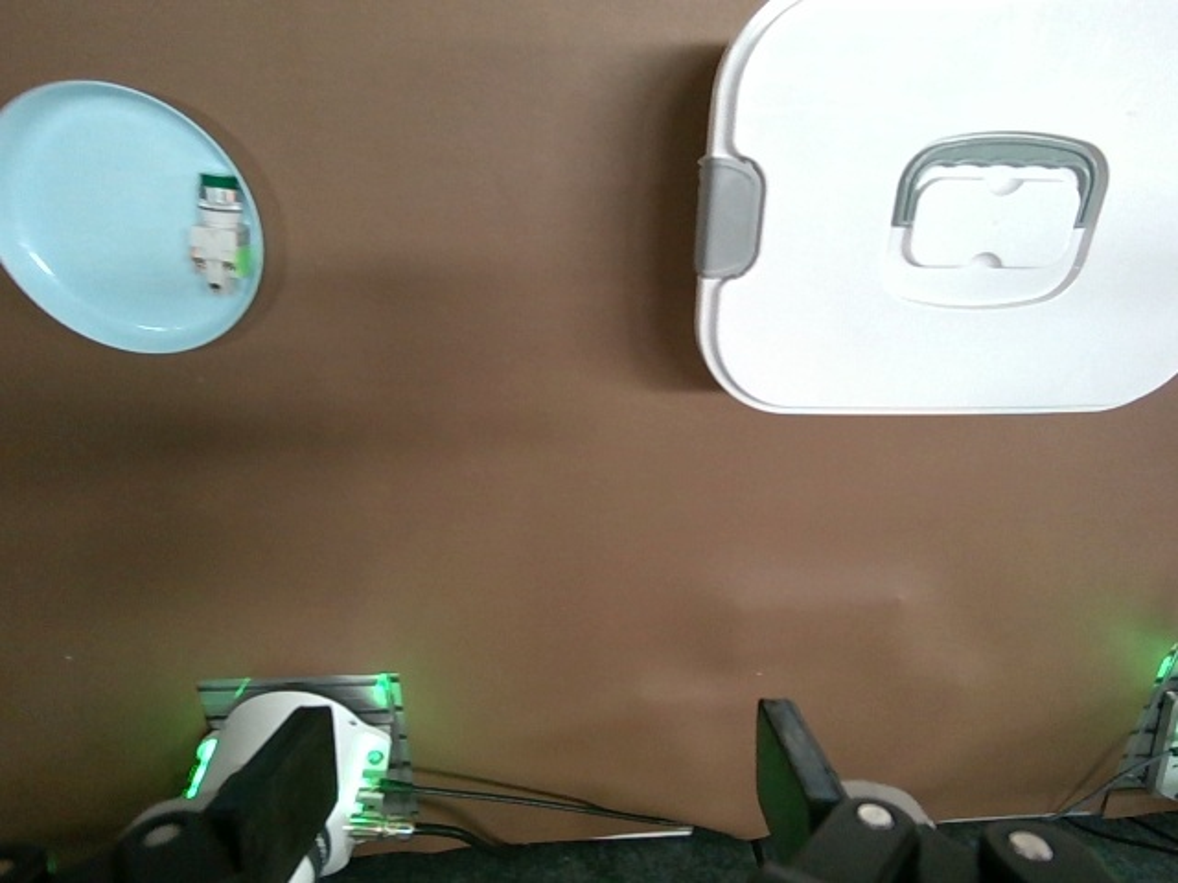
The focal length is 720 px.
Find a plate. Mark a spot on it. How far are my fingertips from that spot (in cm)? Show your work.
Where the fingertips would meet: at (550, 718), depth ≈ 16.4 cm
Plate: at (92, 203), depth ≈ 50.6 cm
Ahead = object depth − fingertip depth = 50.6 − 16.4 = 34.2 cm
Right of the fingertips ≈ -34.9 cm
Down from the fingertips ≈ -23.9 cm
Straight-line distance = √(ahead² + right² + down²) = √(34.2² + (-34.9)² + (-23.9)²) = 54.4 cm
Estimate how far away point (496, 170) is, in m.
0.519
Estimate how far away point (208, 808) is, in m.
0.117
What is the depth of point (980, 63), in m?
0.368
